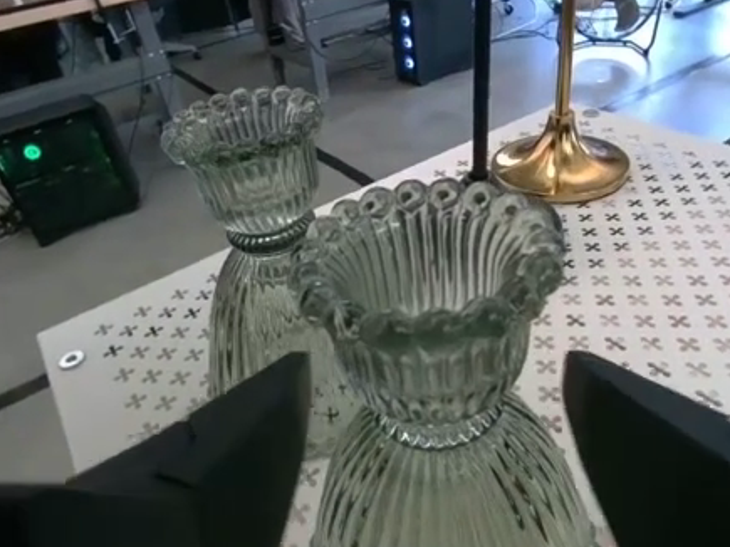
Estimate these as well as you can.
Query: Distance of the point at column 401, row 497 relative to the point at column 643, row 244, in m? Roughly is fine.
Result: Approximately 0.19 metres.
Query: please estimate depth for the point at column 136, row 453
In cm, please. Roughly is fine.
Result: Roughly 7 centimetres from the viewpoint.
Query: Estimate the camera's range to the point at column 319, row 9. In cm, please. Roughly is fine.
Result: The point at column 319, row 9 sits about 321 centimetres away.
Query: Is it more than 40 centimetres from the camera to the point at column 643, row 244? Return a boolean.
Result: false
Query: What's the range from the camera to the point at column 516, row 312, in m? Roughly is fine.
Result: 0.09 metres.
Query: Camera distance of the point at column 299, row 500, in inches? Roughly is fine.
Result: It's about 6 inches away.
